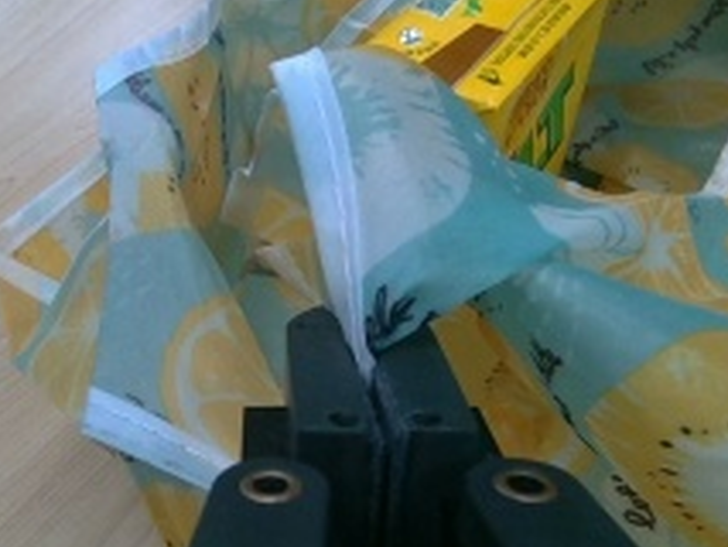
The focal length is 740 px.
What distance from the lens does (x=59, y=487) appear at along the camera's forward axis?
9.20 inches

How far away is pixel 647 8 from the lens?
240 millimetres

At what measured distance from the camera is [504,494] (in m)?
0.072

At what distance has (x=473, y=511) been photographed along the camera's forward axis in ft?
0.232

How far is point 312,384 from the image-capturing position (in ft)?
0.291

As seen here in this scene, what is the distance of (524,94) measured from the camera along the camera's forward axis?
0.192 m

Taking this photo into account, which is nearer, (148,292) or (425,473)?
(425,473)

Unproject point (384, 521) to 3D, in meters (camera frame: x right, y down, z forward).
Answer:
(0.002, 0.028, 0.084)

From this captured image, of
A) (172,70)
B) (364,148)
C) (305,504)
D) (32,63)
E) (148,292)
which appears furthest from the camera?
(32,63)

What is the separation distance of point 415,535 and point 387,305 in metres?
0.034

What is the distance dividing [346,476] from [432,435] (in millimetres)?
10

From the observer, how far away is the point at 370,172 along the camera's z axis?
0.112m

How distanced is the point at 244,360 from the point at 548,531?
0.077 meters

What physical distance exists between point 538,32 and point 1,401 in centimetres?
21.1

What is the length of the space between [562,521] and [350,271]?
0.048 metres

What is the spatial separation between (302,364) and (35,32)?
36.3 cm

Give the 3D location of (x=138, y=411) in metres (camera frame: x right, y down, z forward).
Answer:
(-0.039, 0.024, 0.125)

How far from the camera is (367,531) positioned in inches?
3.21

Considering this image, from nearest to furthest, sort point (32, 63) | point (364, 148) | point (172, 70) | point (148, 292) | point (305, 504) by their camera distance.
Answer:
point (305, 504), point (364, 148), point (148, 292), point (172, 70), point (32, 63)

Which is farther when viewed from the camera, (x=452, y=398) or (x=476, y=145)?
(x=476, y=145)

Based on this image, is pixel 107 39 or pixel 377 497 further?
pixel 107 39

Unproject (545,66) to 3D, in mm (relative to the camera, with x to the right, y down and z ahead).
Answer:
(44, -51, 196)

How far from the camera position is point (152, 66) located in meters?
0.183
